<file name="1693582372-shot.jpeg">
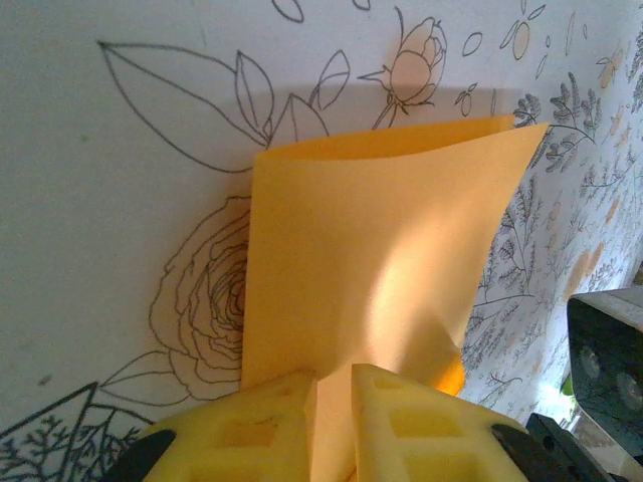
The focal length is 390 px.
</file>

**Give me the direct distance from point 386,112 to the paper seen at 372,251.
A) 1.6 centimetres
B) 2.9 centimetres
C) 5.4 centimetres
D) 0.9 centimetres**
B

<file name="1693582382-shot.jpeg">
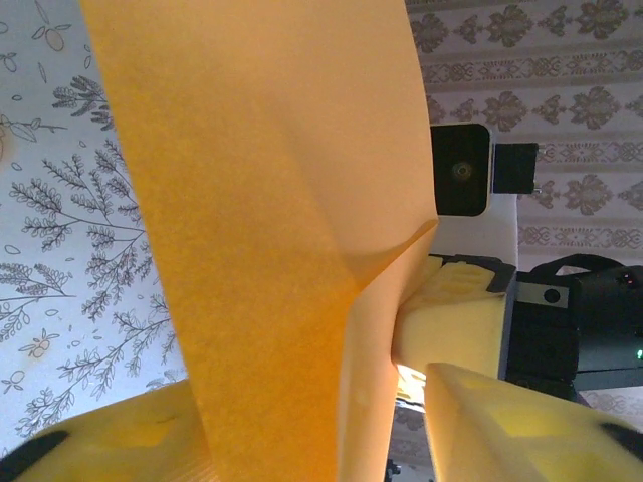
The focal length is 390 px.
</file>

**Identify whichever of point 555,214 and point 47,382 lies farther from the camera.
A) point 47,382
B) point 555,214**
B

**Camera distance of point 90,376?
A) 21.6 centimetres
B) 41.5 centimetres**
A

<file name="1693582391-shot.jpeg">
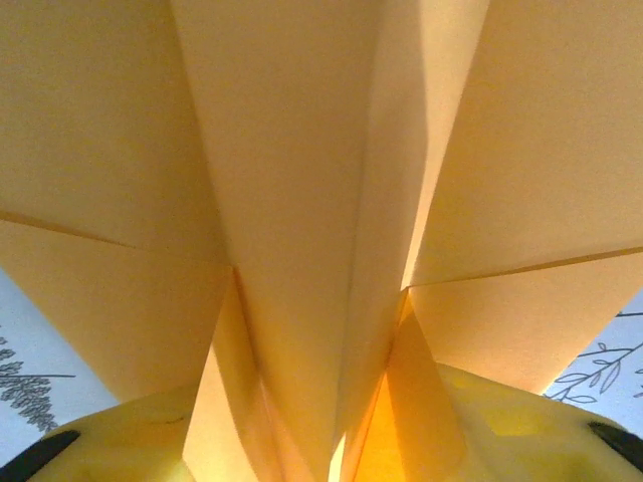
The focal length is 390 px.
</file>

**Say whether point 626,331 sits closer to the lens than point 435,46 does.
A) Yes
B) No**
B

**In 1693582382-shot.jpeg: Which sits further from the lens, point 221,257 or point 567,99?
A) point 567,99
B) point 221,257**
A

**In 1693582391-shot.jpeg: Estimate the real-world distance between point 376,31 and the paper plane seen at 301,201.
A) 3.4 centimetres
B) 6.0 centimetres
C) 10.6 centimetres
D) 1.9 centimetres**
A

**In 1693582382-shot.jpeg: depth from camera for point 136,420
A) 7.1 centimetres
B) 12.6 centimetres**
A

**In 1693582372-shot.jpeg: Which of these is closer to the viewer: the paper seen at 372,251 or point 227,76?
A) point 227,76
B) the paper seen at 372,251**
A

